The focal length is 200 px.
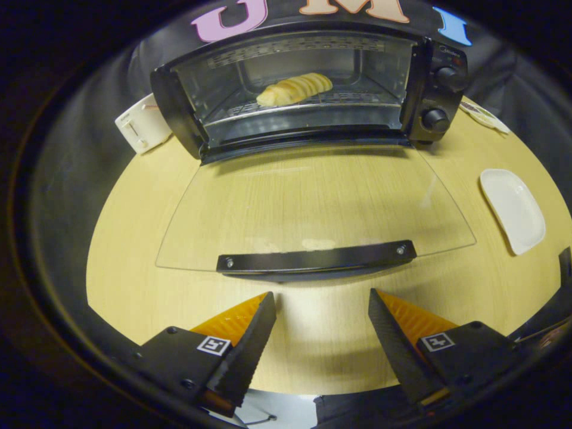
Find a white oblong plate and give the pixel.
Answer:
[513,208]

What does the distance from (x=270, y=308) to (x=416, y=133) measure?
0.268m

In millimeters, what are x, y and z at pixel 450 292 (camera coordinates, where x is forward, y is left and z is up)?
(119, -149, -85)

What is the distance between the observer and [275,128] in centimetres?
24.1

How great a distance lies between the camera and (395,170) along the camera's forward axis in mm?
200

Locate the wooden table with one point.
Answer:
(130, 238)

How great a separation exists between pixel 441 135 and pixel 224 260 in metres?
0.299

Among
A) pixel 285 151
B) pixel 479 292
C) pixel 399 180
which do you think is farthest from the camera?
pixel 285 151

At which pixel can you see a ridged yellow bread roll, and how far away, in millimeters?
(296, 88), 170 millimeters

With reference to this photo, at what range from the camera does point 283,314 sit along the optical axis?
5.94 inches

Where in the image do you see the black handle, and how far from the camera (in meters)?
(317, 260), 0.141 meters

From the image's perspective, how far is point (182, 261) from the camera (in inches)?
8.05

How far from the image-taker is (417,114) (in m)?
0.159

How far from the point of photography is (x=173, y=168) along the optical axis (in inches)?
11.90

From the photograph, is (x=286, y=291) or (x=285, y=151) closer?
(x=286, y=291)

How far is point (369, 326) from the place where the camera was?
0.128 meters

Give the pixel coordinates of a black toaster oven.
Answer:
(178, 108)

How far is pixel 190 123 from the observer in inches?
7.73

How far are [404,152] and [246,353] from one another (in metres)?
0.286

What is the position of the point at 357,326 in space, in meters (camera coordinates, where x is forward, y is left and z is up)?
(0.130, -0.055, -0.109)

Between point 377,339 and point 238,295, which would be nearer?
point 377,339

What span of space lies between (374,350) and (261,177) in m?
0.241
